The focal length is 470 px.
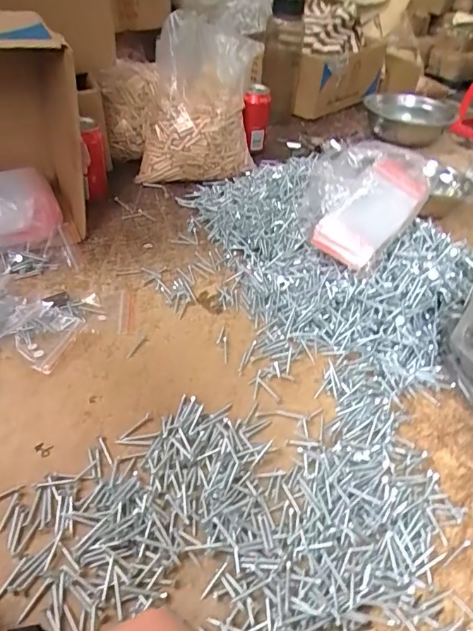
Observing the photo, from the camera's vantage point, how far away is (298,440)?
43.5 centimetres

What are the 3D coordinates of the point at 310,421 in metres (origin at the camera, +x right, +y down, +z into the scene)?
(0.072, 0.103, 0.458)

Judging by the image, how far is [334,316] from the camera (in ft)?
1.795

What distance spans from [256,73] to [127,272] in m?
0.765

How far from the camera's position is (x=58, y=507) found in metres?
0.368

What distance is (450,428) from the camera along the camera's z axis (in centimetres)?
47.4

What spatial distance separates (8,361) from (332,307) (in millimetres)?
357

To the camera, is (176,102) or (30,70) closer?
(30,70)

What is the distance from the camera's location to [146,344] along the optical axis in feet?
1.692

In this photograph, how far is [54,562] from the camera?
1.112 feet

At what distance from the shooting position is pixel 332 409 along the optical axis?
473mm

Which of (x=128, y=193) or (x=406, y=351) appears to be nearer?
(x=406, y=351)

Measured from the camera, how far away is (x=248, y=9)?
50.47 inches

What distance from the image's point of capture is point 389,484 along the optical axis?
402mm

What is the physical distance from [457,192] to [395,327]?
1.360 feet

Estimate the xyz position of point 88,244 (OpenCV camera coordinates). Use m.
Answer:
(-0.205, -0.098, 0.647)

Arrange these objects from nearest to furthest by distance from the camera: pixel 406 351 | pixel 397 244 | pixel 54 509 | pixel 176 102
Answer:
1. pixel 54 509
2. pixel 406 351
3. pixel 397 244
4. pixel 176 102

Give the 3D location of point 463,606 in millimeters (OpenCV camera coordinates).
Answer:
(170, 218, 350)

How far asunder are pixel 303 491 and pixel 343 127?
97.8 centimetres

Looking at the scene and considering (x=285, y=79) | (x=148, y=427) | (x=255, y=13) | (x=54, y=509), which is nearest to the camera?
(x=54, y=509)

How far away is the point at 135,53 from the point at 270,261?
95.4cm

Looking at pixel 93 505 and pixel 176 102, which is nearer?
pixel 93 505

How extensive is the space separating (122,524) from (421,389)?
0.334 m
